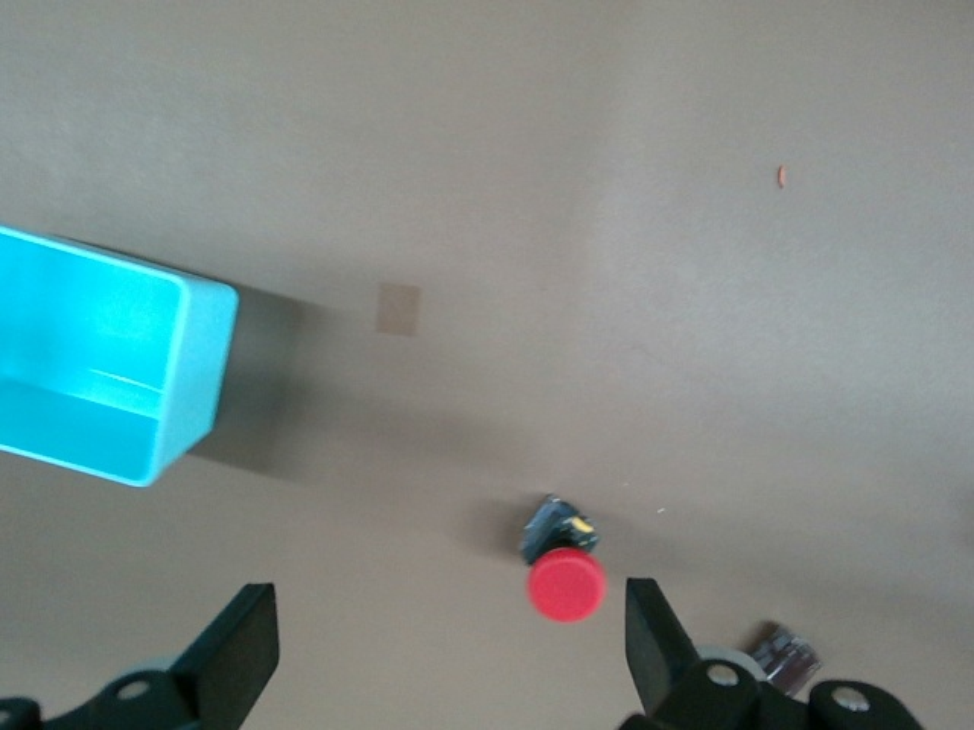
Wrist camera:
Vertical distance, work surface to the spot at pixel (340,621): 0.0 cm
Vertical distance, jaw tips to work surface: 19.7 cm
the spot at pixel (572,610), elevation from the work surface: 7.7 cm
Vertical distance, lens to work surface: 34.9 cm
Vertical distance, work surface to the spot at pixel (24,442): 6.3 cm
